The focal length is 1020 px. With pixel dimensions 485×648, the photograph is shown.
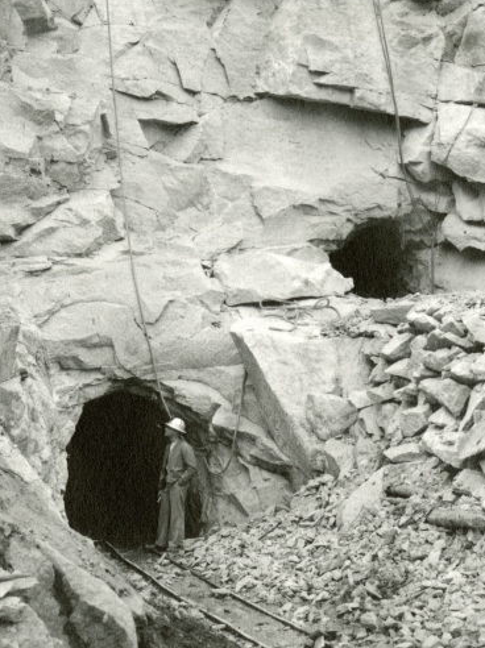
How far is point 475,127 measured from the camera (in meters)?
15.3

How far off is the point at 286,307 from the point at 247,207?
72.2 inches

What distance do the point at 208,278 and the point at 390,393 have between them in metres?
3.28

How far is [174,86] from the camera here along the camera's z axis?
50.1 feet

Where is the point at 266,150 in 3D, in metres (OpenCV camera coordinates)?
(0.37, -2.65, 15.54)

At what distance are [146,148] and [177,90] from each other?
1.06m

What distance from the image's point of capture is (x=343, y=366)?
13110 mm

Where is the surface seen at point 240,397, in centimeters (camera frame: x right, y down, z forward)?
(-3, 98, 1368)

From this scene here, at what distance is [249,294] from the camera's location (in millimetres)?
14159

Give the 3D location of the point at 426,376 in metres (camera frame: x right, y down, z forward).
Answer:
(2.14, 0.61, 11.88)

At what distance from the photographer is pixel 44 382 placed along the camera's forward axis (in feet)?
35.2

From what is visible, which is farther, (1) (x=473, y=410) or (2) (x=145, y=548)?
(2) (x=145, y=548)

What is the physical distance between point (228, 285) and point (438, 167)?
4125 millimetres

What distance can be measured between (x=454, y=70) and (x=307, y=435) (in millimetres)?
6833

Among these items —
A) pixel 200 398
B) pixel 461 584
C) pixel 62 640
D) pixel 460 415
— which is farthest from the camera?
pixel 200 398

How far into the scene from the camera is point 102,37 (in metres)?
15.2

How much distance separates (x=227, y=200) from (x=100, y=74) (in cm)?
263

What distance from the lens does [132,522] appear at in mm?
15938

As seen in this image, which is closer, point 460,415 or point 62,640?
point 62,640

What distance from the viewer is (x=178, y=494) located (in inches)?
507

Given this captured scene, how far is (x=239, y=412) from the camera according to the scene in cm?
1357

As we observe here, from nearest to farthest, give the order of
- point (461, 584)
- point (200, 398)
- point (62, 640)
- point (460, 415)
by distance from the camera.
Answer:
point (62, 640)
point (461, 584)
point (460, 415)
point (200, 398)

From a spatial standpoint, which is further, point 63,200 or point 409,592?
point 63,200
